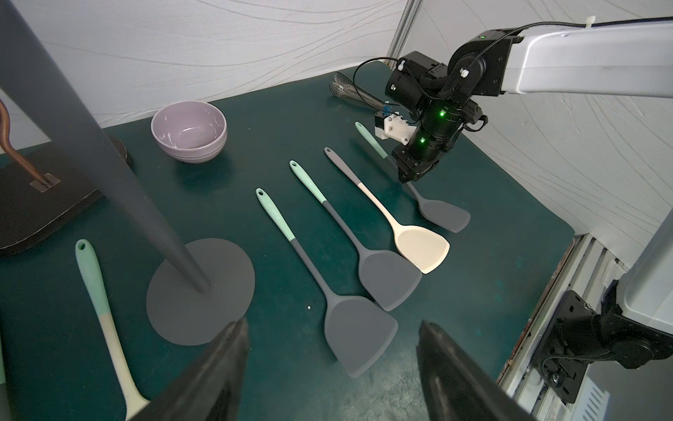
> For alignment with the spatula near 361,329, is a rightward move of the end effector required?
Yes
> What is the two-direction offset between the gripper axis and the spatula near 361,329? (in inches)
1.6 inches right and 8.4 inches down
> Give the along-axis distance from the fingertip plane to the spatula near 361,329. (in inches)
6.4 inches
